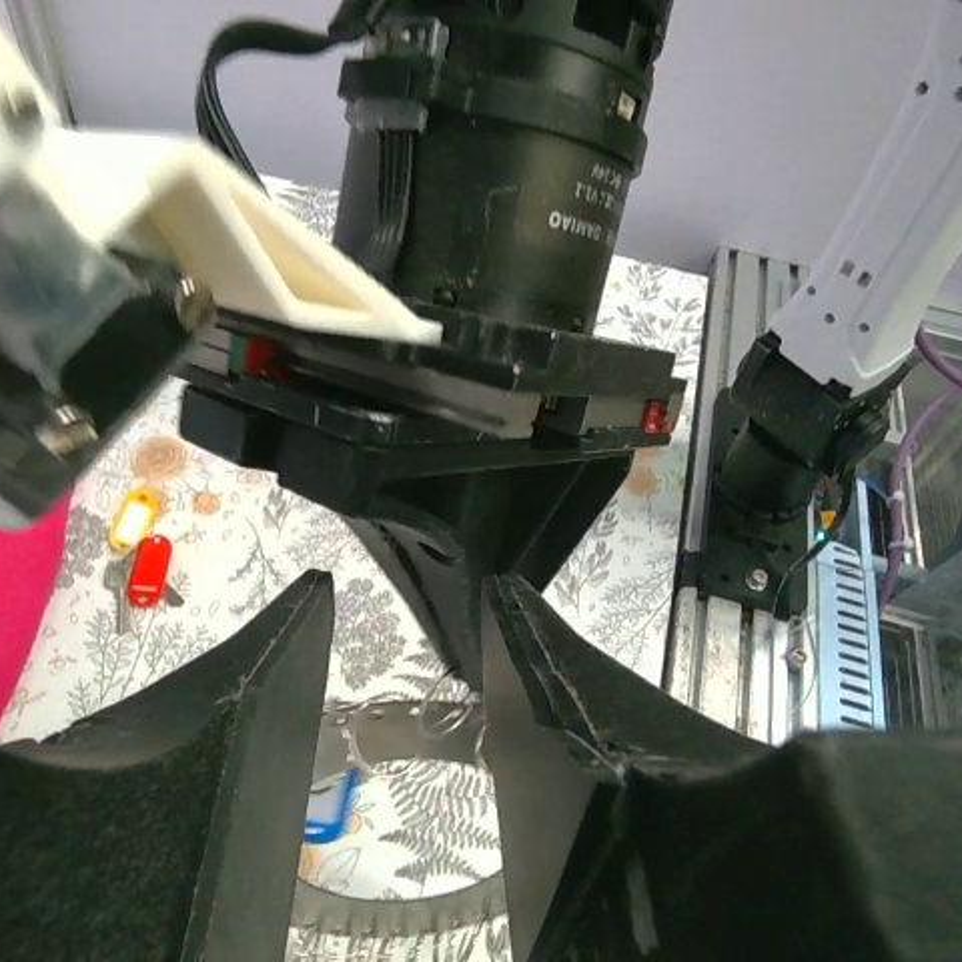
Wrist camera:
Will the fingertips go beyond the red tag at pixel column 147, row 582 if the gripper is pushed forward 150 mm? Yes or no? No.
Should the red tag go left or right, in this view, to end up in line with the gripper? right
